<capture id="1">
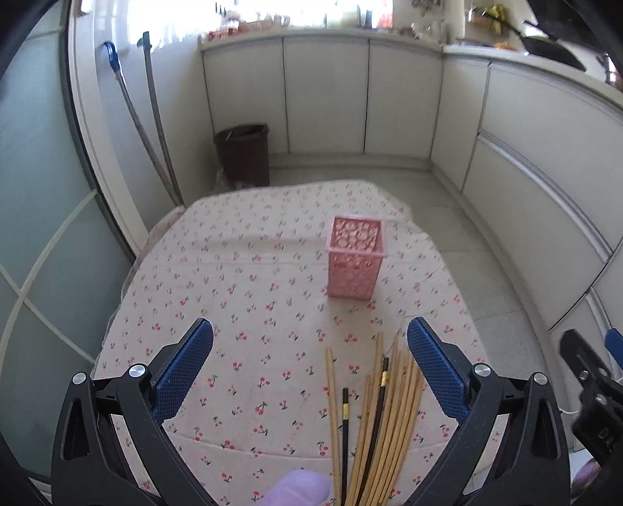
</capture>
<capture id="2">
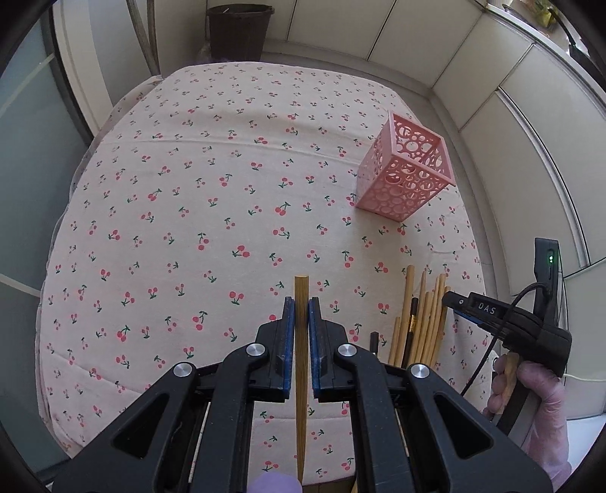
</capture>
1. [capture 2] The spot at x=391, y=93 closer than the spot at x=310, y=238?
Nope
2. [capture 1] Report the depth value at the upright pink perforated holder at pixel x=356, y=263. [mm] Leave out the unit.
300
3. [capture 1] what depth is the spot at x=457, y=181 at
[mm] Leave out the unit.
949
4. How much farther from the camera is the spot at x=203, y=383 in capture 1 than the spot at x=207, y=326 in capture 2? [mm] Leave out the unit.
68
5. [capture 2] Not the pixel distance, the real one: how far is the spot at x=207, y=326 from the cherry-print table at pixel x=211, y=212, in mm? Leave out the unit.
116
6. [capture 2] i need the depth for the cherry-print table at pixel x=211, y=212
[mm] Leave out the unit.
231
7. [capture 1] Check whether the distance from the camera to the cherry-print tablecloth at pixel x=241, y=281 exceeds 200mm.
Yep
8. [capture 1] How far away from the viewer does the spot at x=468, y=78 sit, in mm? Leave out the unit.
649
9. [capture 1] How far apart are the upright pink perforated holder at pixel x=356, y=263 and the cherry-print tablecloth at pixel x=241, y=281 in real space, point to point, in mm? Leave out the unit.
196
